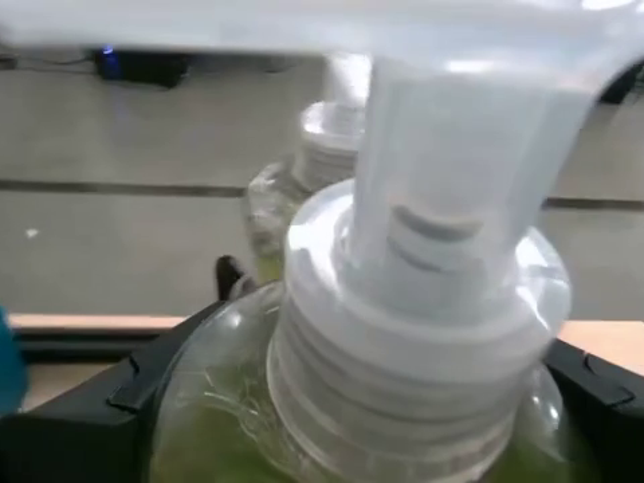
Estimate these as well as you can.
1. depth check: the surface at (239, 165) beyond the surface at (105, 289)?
yes
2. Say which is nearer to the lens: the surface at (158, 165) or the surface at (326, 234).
the surface at (326, 234)
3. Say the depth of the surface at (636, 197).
2.18 m
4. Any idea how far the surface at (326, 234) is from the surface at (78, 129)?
2.43 m
